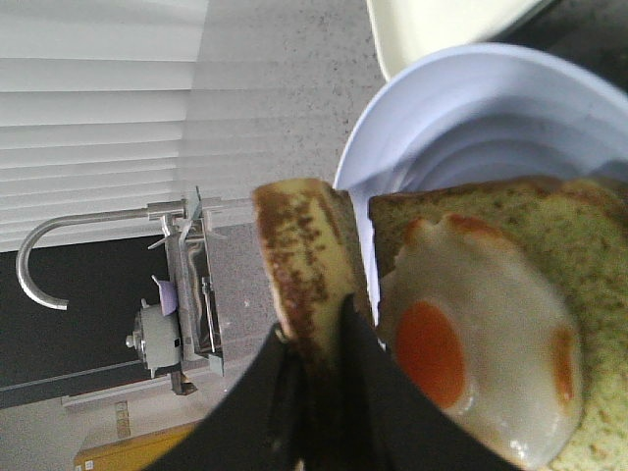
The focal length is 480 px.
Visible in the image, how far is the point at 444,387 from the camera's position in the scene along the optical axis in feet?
0.562

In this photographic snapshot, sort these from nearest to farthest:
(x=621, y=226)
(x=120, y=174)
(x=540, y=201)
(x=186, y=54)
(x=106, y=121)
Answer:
(x=621, y=226) → (x=540, y=201) → (x=186, y=54) → (x=106, y=121) → (x=120, y=174)

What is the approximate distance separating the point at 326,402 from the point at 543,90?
11.1 centimetres

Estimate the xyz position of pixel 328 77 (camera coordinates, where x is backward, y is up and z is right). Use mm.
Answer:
(-328, 100, 12)

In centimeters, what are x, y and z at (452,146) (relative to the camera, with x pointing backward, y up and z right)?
(-20.7, 3.3, 6.1)

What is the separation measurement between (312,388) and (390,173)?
15.4 centimetres

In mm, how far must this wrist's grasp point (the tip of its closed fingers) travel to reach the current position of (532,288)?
65

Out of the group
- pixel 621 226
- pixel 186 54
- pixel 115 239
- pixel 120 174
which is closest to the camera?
pixel 621 226

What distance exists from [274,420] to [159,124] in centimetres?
102.8

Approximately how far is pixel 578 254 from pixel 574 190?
1.7cm

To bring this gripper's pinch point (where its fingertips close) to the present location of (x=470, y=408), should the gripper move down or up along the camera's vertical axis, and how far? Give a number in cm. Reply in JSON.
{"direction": "down", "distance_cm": 3.0}

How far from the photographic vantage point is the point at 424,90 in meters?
0.187

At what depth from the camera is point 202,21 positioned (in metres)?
0.718

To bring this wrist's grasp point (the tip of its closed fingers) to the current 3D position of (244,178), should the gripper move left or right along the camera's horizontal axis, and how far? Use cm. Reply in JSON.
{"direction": "left", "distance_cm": 8.3}

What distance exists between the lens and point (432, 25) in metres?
0.215

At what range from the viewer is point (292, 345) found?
0.319 ft

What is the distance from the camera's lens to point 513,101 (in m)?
0.163

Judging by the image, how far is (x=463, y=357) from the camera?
0.162 meters

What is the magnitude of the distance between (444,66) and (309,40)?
0.208 meters

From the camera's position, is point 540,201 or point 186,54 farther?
point 186,54

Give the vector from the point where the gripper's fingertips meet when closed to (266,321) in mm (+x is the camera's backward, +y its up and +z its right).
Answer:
(-436, -79, -54)

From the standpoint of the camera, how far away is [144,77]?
0.831 m

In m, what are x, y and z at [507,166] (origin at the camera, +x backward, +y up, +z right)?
(-0.186, 0.022, 0.075)

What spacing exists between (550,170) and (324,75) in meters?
0.201

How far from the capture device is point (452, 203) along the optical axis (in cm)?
17.6

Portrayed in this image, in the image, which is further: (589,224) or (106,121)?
(106,121)

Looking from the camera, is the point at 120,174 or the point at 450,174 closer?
the point at 450,174
